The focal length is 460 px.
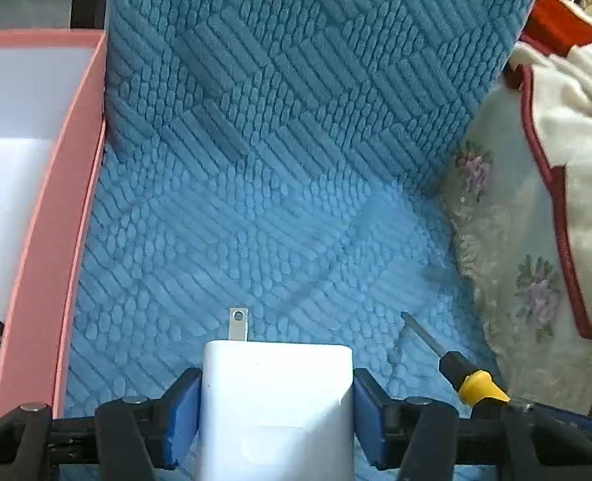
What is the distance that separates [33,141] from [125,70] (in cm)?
12.5

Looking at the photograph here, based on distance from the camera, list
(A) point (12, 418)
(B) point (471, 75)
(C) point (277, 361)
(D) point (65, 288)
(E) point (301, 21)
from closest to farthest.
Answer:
(A) point (12, 418) < (C) point (277, 361) < (D) point (65, 288) < (E) point (301, 21) < (B) point (471, 75)

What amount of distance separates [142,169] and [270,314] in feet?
0.582

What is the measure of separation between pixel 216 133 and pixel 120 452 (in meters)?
0.375

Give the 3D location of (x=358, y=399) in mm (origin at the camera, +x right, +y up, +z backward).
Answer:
(19, -47, -132)

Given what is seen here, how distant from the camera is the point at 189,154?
16.76 inches

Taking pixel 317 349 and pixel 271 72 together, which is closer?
pixel 317 349

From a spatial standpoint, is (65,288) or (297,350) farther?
(65,288)

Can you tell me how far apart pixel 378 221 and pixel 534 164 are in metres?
0.165

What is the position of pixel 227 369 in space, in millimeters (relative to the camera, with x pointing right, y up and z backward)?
(-21, -40, -139)

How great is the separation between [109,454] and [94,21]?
0.379 metres

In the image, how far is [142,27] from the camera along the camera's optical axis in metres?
0.341

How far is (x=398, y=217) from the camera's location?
475 mm

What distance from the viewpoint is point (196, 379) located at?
0.442 ft

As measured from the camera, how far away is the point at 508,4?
356 millimetres

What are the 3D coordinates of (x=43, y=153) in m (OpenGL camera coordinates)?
(-0.238, 0.087, -0.389)

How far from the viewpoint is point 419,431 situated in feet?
0.288

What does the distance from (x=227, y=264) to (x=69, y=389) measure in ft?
0.523

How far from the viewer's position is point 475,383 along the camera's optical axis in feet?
0.709

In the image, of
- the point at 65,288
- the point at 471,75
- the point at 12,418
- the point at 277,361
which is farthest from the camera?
the point at 471,75

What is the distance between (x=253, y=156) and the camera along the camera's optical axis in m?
0.437

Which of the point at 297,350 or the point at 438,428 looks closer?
the point at 438,428

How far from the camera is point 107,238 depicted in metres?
0.347
